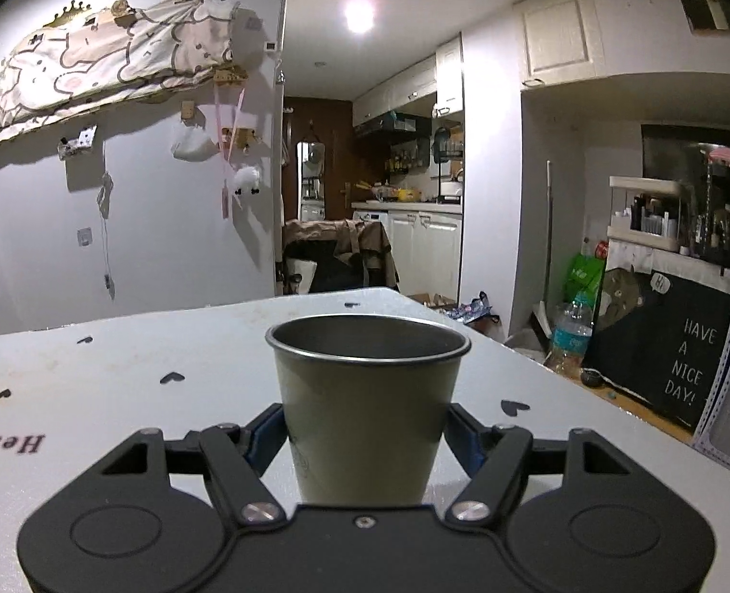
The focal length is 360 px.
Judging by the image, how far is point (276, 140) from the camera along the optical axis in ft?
3.574

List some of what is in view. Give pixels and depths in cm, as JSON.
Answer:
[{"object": "paper cup", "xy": [366, 401], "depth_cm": 9.6}, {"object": "table", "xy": [121, 362], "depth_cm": 33.8}]

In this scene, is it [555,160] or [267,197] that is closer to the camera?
[267,197]

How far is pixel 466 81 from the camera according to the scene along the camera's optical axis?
164.4cm

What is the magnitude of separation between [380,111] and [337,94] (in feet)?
1.784

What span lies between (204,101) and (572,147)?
1674 millimetres

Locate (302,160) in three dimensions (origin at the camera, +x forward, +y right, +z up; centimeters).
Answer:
(319.6, -59.6, 130.0)

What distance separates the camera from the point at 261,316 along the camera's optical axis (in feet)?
1.622

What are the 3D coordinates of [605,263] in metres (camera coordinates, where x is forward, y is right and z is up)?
(1.180, 0.952, 0.147)

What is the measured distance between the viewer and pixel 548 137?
4.685ft

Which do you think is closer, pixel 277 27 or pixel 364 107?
pixel 277 27

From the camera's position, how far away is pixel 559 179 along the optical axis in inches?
59.40

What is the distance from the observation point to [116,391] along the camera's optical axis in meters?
0.279

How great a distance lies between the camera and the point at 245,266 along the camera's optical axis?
114.1cm

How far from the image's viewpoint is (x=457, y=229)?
192.3cm

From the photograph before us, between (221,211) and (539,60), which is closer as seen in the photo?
(221,211)

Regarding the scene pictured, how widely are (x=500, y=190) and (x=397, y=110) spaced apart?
1423 millimetres

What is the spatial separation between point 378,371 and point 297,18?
213.9cm
